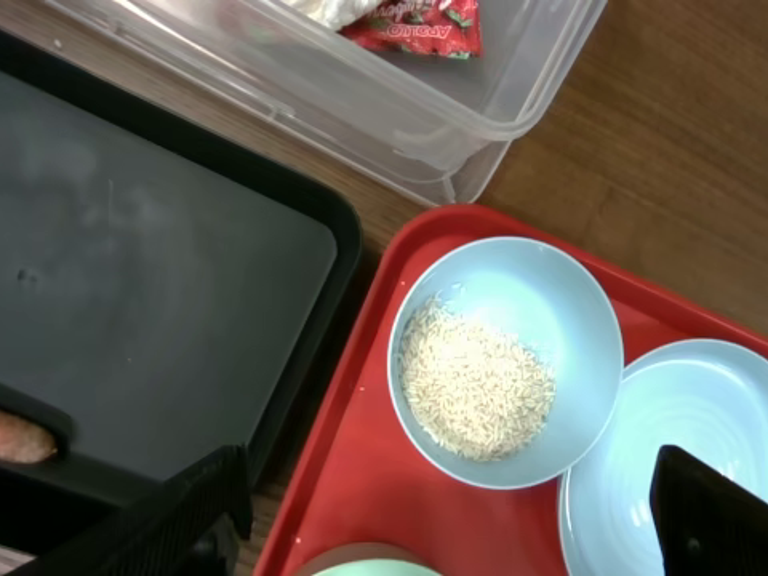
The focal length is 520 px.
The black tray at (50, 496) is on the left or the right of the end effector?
left
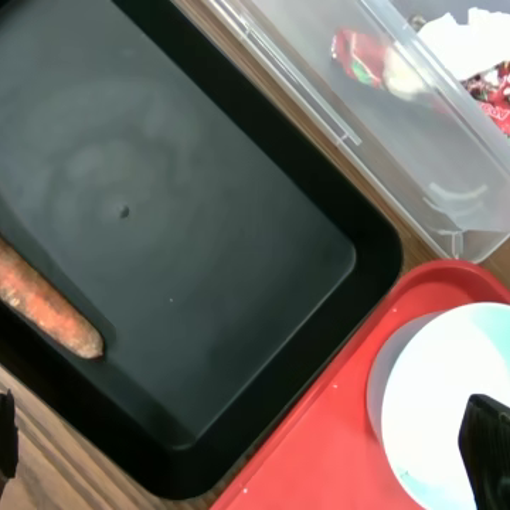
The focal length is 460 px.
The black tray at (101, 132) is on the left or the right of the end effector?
left
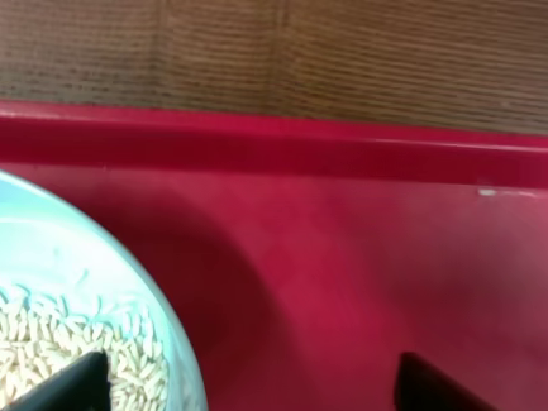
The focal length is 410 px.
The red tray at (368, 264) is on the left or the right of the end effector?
right
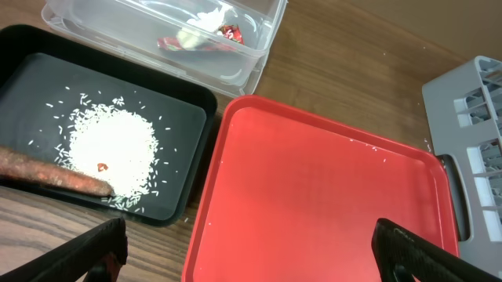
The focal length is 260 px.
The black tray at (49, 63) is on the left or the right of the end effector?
left
